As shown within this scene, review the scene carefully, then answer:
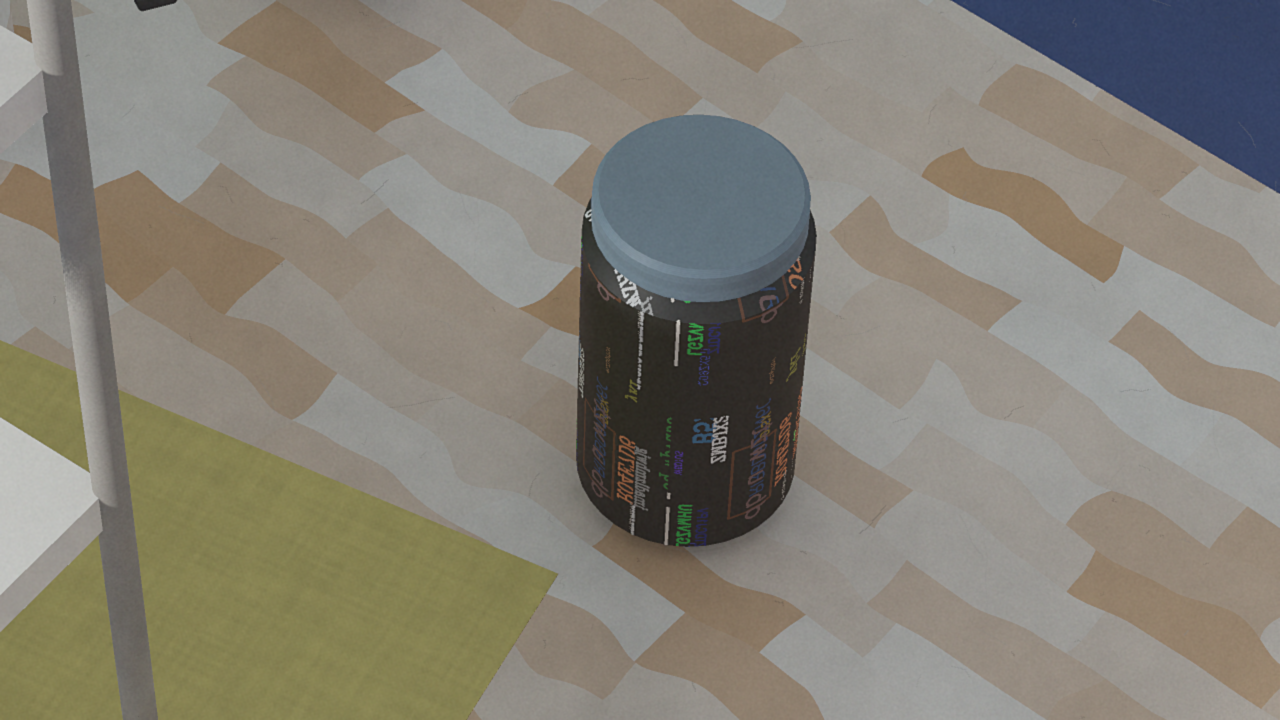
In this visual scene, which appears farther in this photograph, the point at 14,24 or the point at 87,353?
the point at 14,24

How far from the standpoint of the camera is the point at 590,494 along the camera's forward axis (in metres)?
1.298

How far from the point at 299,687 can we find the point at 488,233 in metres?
0.203

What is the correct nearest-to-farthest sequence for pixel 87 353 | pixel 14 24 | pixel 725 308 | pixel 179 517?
pixel 87 353 → pixel 725 308 → pixel 179 517 → pixel 14 24

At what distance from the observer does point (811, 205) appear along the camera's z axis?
4.572 feet

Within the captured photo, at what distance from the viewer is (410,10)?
1.449 m

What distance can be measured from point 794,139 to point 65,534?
1.401ft

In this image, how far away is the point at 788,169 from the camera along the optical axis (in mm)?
1215

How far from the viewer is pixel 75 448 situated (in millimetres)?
1315

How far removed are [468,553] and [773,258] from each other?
16.8 cm

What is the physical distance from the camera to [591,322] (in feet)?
4.043

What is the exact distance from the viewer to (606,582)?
1287 millimetres

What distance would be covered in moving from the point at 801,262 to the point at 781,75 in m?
0.232

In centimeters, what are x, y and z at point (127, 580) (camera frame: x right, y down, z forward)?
(-14.4, 6.2, 110.0)

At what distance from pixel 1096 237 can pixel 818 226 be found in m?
0.099

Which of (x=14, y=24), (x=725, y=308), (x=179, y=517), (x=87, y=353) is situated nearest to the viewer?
(x=87, y=353)

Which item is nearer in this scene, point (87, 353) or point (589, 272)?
point (87, 353)

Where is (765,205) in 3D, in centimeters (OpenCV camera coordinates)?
(3.9, -4.8, 120.5)

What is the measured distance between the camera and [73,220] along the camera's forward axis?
3.216 feet

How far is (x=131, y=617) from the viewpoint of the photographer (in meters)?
1.114

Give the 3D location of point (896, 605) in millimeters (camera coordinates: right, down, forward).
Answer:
(84, 81, 1284)

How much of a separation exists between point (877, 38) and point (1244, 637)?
289 millimetres

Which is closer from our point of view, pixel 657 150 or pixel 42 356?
pixel 657 150
